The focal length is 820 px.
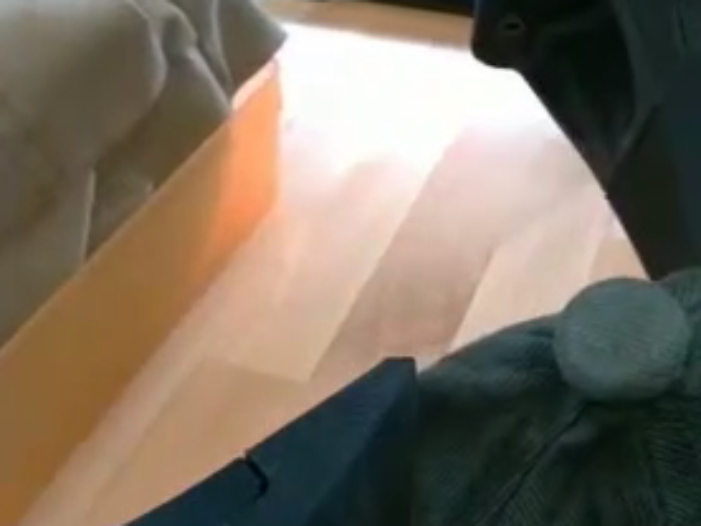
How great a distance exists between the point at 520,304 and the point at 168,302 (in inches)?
5.73

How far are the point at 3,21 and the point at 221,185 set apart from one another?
113mm

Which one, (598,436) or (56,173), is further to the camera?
(56,173)

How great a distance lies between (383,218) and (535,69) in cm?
24.3

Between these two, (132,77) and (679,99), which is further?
(132,77)

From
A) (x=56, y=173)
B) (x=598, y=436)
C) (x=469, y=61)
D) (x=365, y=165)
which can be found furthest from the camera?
(x=469, y=61)

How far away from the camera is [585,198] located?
0.39 m

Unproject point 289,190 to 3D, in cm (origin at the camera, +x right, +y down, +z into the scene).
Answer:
(-2.8, -3.6, 41.7)

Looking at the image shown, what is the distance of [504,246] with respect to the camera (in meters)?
0.37

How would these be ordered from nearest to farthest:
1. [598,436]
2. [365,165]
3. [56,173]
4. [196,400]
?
[598,436]
[56,173]
[196,400]
[365,165]

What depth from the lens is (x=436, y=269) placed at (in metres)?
0.37

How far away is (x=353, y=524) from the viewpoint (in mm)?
79

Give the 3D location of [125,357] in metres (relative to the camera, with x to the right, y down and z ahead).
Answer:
(-0.084, 0.036, 0.329)

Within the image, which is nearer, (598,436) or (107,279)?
(598,436)

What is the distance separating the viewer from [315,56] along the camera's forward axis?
0.51 metres

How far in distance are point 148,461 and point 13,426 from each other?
0.166 feet

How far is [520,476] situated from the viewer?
0.10 m

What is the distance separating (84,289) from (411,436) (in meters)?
0.21

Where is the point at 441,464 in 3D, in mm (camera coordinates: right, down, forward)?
(12, 26, 106)

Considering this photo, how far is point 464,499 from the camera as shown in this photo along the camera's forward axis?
104 millimetres

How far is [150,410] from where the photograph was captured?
12.86 inches

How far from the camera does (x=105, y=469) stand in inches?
12.18

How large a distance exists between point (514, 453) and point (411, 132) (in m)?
0.35
